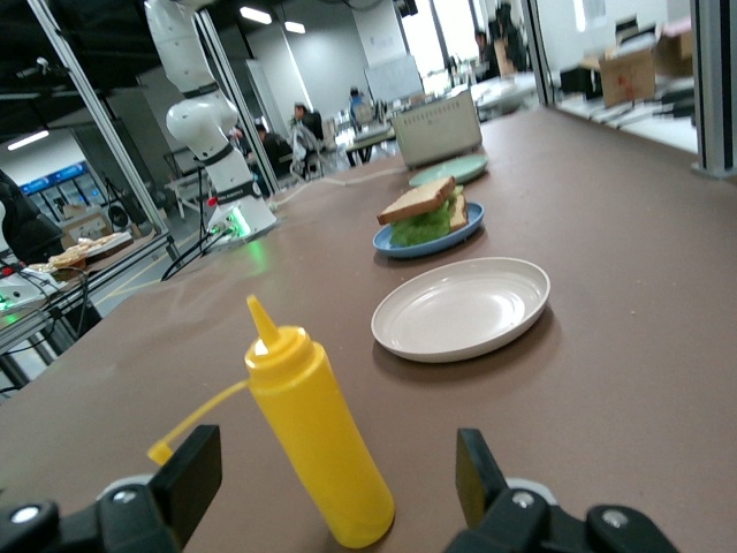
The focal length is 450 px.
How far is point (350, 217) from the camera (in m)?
1.103
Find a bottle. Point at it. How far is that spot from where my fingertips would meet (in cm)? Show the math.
Where the fingertips would meet: pixel (342, 441), depth ≈ 16.4 cm
Bottle: pixel (295, 391), depth ≈ 23.6 cm
Ahead = object depth - fingertip depth = 23.6 - 16.4 = 7.2 cm
Right of the fingertips ≈ -3.0 cm
Down from the fingertips ≈ 0.0 cm
Straight-line distance = sqrt(ahead^2 + right^2 + down^2) = sqrt(7.2^2 + (-3.0)^2 + 0.0^2) = 7.8 cm
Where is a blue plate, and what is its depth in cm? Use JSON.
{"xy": [475, 210], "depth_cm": 77.4}
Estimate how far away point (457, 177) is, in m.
1.017
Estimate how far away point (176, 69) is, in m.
1.142
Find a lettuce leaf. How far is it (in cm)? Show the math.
Location: (426, 227)
Edge pixels: (390, 241), (450, 216)
Apparent span = sqrt((450 - 390)^2 + (241 - 216)^2) = 65 px
Real span ≈ 10.8 cm
Distance = focal length * real span / apparent span = 450 * 10.8 / 65 = 74.8 cm
